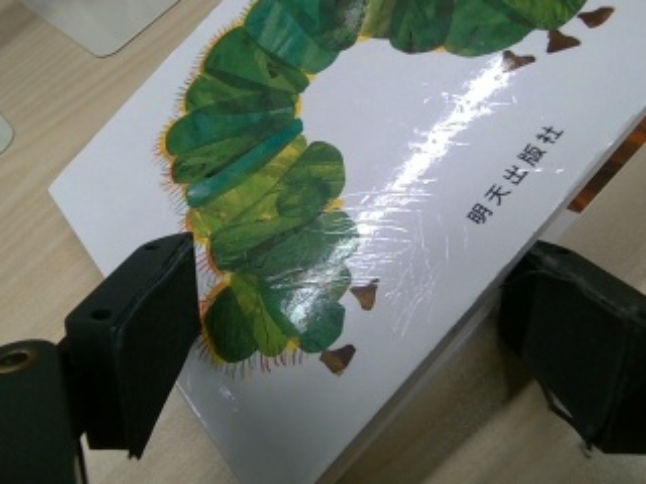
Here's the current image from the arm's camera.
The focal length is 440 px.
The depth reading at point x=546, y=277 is 8 cm.
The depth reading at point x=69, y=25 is 23 cm.
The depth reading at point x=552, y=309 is 8 cm.
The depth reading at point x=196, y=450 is 11 cm.
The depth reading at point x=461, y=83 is 10 cm.
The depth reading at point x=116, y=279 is 7 cm.
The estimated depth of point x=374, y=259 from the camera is 9 cm.
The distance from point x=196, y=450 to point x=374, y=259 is 7 cm.
